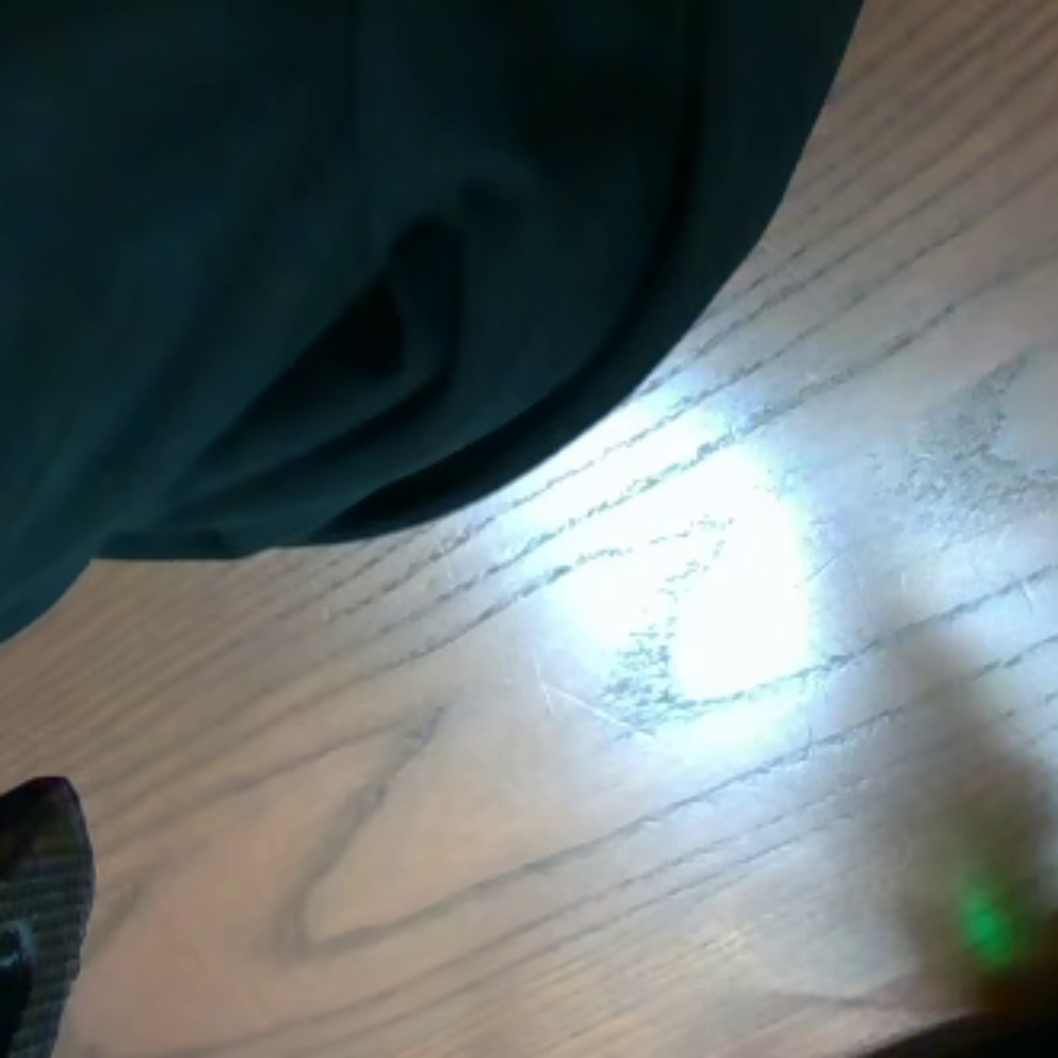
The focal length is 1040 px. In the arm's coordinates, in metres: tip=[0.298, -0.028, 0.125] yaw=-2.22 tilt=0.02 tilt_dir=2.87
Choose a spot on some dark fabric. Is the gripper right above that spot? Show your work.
Dark fabric: at (164, 228)
Going straight down, the gripper lands at: (590, 367)
Offset right in the image ≈ -0.081 m
Offset up in the image ≈ 0.030 m
Image right, in the arm's axes = (cos(yaw), sin(yaw)) = (cos(-2.22), sin(-2.22)) = (-0.605, -0.797)
Image up, in the arm's axes = (-sin(yaw), cos(yaw)) = (0.797, -0.605)
Move = offset right · image right + offset up · image up = -0.081 · (-0.605, -0.797) + 0.030 · (0.797, -0.605) = (0.073, 0.046) m
Goal = tip + move = (0.298, -0.028) + (0.073, 0.046) = (0.371, 0.018) m
Length of the move = √(0.073² + 0.046²) = 0.086 m
Lined up (within 0.02 m)? 0.086 ≥ 0.02, so no
